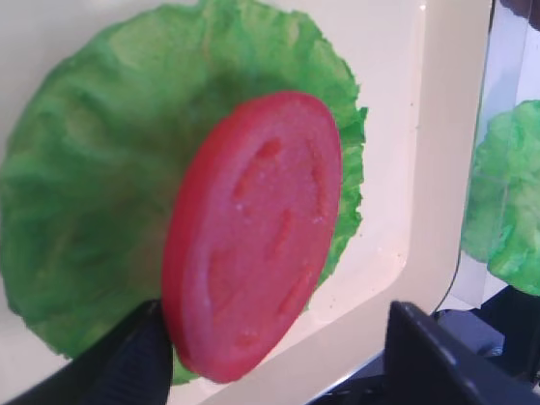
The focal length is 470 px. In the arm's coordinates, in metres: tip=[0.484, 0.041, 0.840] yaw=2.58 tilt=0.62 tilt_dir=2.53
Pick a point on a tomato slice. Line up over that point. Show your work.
Tomato slice: at (252, 224)
Where the gripper would land: (262, 304)
Offset right in the image: about -0.003 m
Offset up in the image: about 0.025 m
Image right, in the arm's axes = (cos(yaw), sin(yaw)) = (cos(2.58), sin(2.58)) = (-0.846, 0.533)
Image up, in the arm's axes = (-sin(yaw), cos(yaw)) = (-0.533, -0.846)
Move = offset right * image right + offset up * image up = -0.003 * (-0.846, 0.533) + 0.025 * (-0.533, -0.846) = (-0.011, -0.023) m
Goal = tip + move = (0.484, 0.041) + (-0.011, -0.023) = (0.473, 0.018) m
Length of the move = sqrt((-0.011)^2 + (-0.023)^2) = 0.025 m
Lined up before moving (within 0.02 m)? 0.025 >= 0.02, so no
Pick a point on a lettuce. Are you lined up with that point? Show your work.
Lettuce: at (106, 137)
Where the gripper would land: (262, 304)
Offset right in the image: about -0.026 m
Offset up in the image: about 0.044 m
Image right, in the arm's axes = (cos(yaw), sin(yaw)) = (cos(2.58), sin(2.58)) = (-0.846, 0.533)
Image up, in the arm's axes = (-sin(yaw), cos(yaw)) = (-0.533, -0.846)
Move = offset right * image right + offset up * image up = -0.026 * (-0.846, 0.533) + 0.044 * (-0.533, -0.846) = (-0.001, -0.051) m
Goal = tip + move = (0.484, 0.041) + (-0.001, -0.051) = (0.483, -0.010) m
Length of the move = sqrt((-0.001)^2 + (-0.051)^2) = 0.051 m
Lined up (within 0.02 m)? 0.051 >= 0.02, so no
